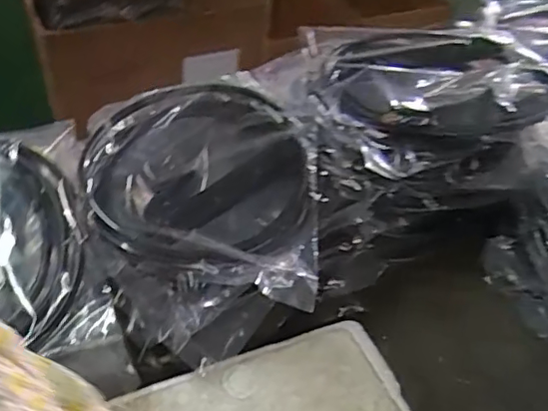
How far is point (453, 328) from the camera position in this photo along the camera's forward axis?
611 mm

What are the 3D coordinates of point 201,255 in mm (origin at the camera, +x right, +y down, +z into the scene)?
(-58, 40, 451)

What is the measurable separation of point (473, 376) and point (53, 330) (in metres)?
0.39

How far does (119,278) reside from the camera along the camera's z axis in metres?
0.47

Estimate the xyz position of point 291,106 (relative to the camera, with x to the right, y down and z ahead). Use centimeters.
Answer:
(1.8, -10.3, 59.7)

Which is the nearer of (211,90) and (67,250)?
(67,250)

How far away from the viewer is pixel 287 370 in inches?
19.27

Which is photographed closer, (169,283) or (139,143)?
(169,283)

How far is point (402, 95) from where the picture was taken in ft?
1.95

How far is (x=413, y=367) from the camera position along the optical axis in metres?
0.58

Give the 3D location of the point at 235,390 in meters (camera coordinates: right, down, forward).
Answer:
(-0.033, 0.152, 0.473)

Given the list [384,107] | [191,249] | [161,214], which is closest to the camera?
[191,249]

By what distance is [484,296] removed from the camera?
2.101ft

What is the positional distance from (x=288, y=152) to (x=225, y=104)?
0.10 metres

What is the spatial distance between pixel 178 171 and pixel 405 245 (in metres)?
0.28

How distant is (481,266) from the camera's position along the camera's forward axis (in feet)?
2.14

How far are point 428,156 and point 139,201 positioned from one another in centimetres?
28.4

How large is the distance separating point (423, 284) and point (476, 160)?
148mm

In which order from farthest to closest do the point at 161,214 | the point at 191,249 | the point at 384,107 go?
the point at 384,107, the point at 161,214, the point at 191,249

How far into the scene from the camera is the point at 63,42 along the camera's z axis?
1.26 metres

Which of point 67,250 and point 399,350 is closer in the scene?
point 67,250

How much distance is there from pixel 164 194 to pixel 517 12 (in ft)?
1.99

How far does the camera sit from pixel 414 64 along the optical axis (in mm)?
643
